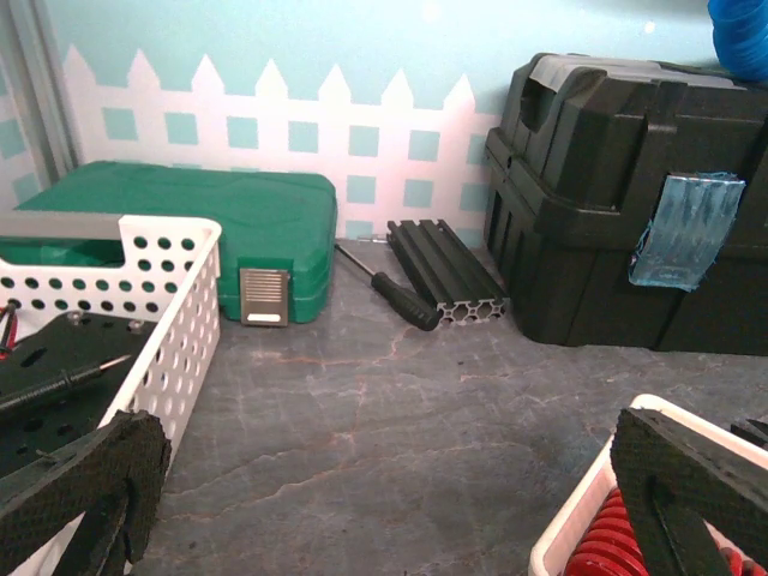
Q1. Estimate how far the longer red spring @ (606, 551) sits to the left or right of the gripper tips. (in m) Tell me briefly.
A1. 0.083 metres to the right, approximately.

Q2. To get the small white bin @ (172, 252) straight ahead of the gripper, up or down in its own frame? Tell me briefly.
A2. You'd move down.

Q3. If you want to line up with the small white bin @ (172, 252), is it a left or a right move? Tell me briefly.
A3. From what I can see, left.

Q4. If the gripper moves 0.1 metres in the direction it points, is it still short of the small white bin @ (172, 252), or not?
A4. yes

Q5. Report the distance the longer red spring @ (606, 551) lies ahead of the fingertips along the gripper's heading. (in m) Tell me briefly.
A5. Something like 0.049 metres.

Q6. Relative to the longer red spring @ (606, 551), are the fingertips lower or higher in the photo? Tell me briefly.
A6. The fingertips are higher in the photo.

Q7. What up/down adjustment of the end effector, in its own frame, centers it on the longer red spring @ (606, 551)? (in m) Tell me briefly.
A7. It's 0.098 metres down.

